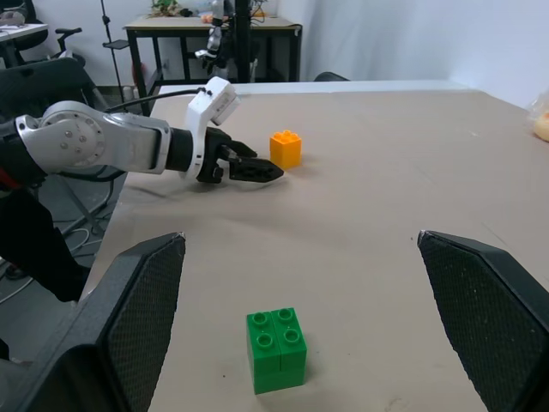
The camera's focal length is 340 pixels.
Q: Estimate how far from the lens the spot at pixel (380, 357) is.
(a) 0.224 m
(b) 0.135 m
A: a
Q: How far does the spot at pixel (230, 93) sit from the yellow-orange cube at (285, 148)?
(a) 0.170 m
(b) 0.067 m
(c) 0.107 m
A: c
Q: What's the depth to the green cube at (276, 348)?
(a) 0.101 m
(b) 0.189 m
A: b
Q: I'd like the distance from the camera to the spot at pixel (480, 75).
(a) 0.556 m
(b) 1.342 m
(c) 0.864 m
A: c
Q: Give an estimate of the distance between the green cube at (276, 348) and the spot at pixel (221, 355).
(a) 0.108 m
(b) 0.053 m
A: b
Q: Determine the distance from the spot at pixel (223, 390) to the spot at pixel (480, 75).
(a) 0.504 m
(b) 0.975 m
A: b
